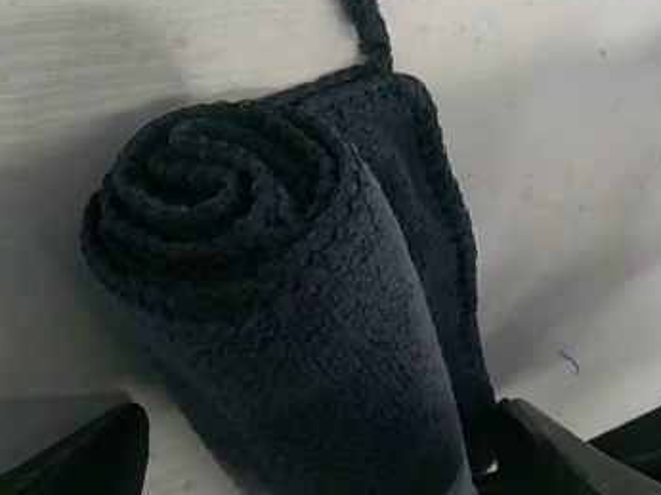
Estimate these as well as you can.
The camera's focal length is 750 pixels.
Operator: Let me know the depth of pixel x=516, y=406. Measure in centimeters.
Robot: 13.7 centimeters
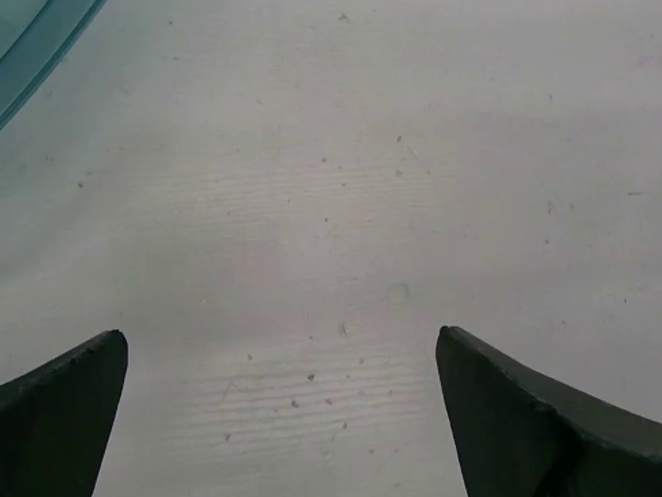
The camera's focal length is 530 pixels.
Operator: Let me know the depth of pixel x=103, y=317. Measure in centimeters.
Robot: 24.2 centimeters
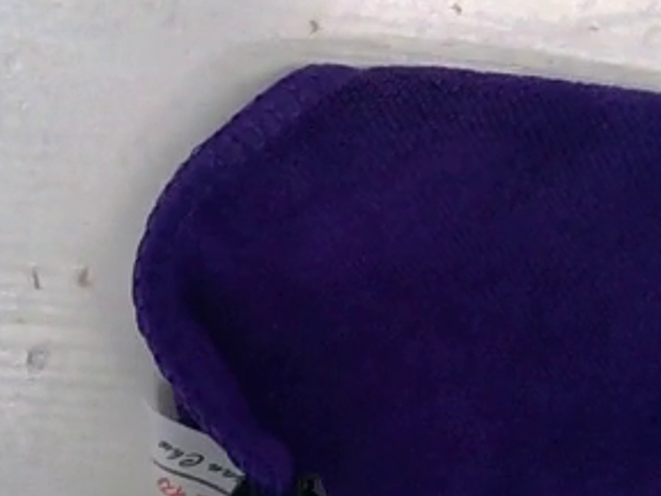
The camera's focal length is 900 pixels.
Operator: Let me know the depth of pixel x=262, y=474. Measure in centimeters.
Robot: 14.1 centimeters
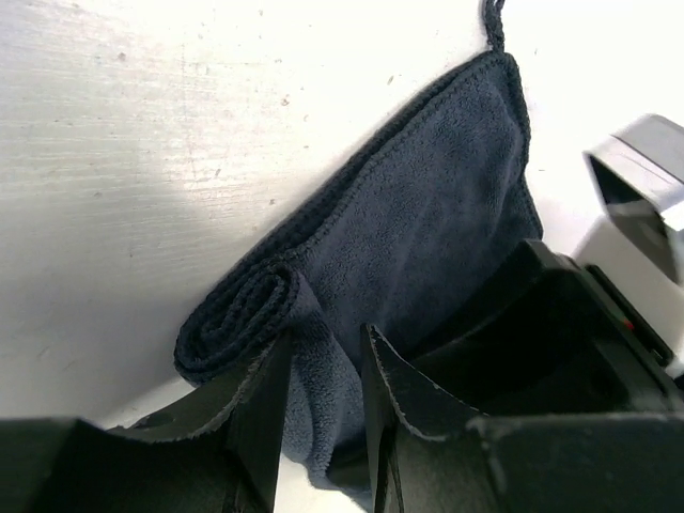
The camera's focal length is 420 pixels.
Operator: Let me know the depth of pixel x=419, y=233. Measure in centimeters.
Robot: 18.4 centimeters
